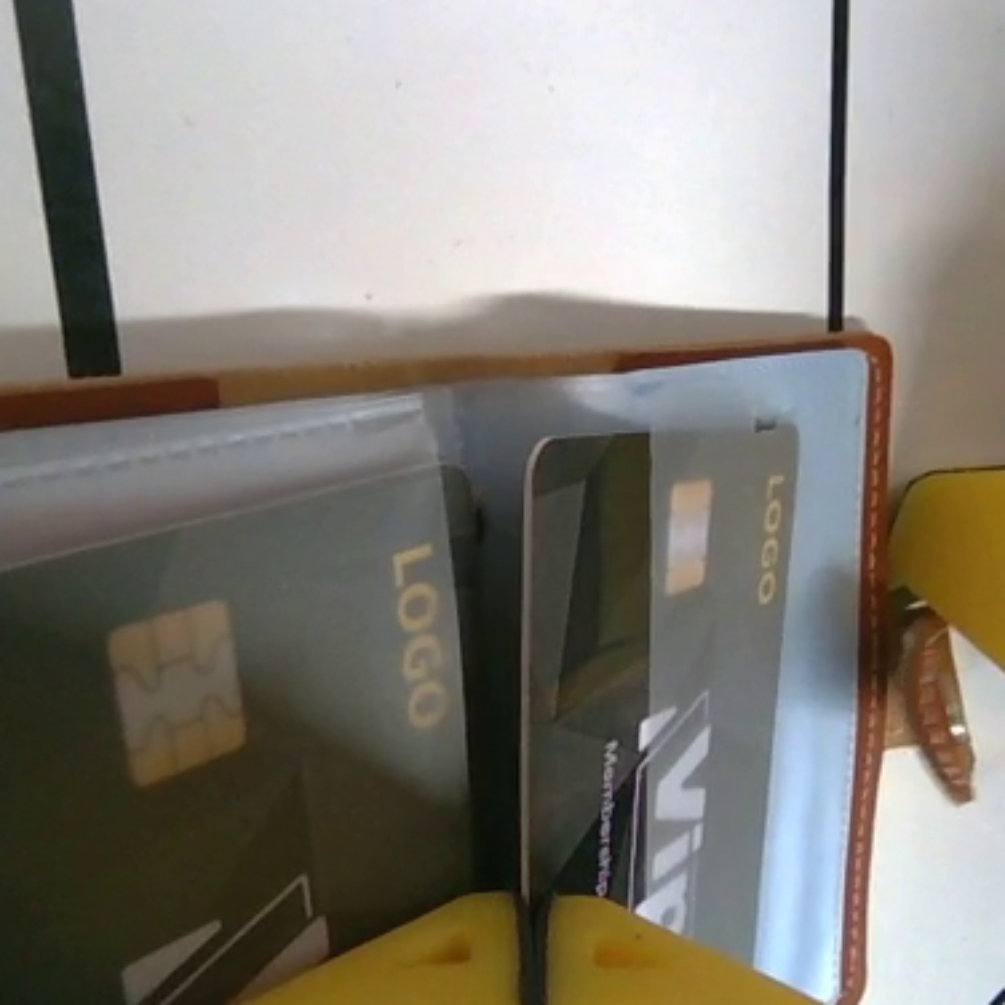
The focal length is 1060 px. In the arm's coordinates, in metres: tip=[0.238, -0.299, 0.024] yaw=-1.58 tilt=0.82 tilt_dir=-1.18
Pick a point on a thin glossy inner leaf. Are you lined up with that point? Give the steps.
Thin glossy inner leaf: at (578, 642)
Going straight down, the gripper lands at: (419, 891)
Offset right in the image ≈ 0.007 m
Offset up in the image ≈ 0.027 m
Image right, in the arm's axes = (cos(yaw), sin(yaw)) = (cos(-1.58), sin(-1.58)) = (-0.009, -1.000)
Image up, in the arm's axes = (-sin(yaw), cos(yaw)) = (1.000, -0.009)
Move = offset right × image right + offset up × image up = 0.007 × (-0.009, -1.000) + 0.027 × (1.000, -0.009) = (0.027, -0.007) m
Goal = tip + move = (0.238, -0.299) + (0.027, -0.007) = (0.265, -0.306) m
Length of the move = √(0.027² + (-0.007)²) = 0.028 m
Lined up (within 0.02 m)? 0.028 ≥ 0.02, so no
